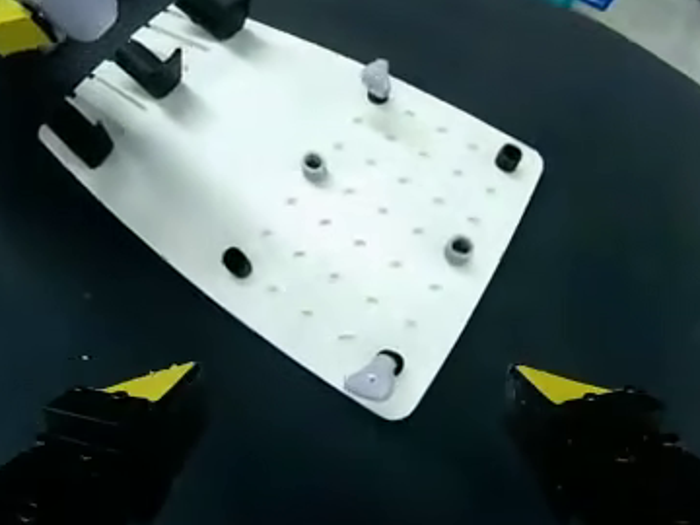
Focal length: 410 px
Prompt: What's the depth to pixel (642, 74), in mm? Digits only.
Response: 241

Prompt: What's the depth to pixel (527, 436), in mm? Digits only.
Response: 88

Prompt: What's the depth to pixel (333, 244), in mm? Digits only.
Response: 190

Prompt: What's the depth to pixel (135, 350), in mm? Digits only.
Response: 182

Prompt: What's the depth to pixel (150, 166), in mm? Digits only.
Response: 207

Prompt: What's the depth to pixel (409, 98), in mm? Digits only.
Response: 218

